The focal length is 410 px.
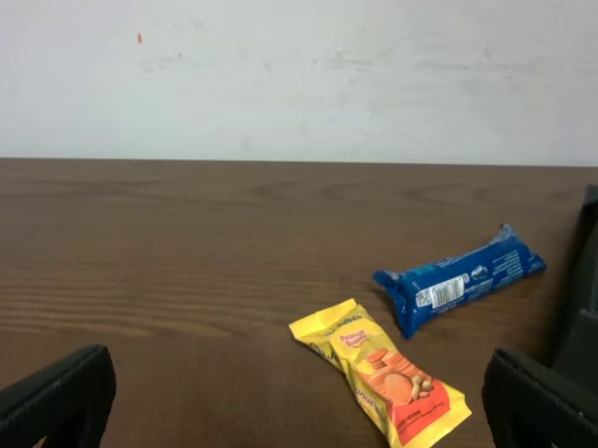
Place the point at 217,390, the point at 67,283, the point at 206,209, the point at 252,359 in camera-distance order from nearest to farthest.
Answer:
the point at 217,390
the point at 252,359
the point at 67,283
the point at 206,209

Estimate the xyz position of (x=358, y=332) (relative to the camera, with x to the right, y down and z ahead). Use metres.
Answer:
(0.041, 0.075, 0.280)

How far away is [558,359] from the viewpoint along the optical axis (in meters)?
0.252

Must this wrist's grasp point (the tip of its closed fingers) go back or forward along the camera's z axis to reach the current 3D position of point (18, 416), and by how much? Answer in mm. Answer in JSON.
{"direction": "back", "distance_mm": 31}

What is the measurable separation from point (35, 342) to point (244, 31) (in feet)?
1.381

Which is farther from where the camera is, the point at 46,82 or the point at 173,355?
the point at 46,82

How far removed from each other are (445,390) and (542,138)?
494mm

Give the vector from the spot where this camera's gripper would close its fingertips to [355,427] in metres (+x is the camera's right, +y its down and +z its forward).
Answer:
(0.037, 0.091, 0.152)

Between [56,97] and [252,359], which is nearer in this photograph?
[252,359]

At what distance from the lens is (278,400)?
0.862 feet

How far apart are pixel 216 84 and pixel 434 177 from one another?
1.071 feet

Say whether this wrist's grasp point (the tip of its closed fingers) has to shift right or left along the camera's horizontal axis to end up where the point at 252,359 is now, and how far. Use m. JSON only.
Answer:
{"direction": "left", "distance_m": 0.032}

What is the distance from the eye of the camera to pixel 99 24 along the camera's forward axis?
510 millimetres

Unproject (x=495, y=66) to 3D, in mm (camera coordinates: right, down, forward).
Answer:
(263, -211, 541)

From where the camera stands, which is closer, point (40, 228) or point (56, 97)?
point (40, 228)

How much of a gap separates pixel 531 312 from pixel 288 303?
0.668ft

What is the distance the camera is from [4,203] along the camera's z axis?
47.4 cm

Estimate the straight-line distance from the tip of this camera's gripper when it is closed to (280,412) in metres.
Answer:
0.181

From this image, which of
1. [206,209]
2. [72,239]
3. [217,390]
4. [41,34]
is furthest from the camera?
[41,34]

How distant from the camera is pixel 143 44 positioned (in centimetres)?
52.2

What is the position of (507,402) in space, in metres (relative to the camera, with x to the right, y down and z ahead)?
(0.044, 0.038, 0.085)

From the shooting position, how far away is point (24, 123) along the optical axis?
1.892 ft

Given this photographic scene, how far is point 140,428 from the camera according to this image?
0.796 feet

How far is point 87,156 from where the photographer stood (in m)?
0.601

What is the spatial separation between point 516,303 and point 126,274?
34.6 cm

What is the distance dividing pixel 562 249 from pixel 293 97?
1.225ft

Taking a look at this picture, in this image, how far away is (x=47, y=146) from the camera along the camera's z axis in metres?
0.594
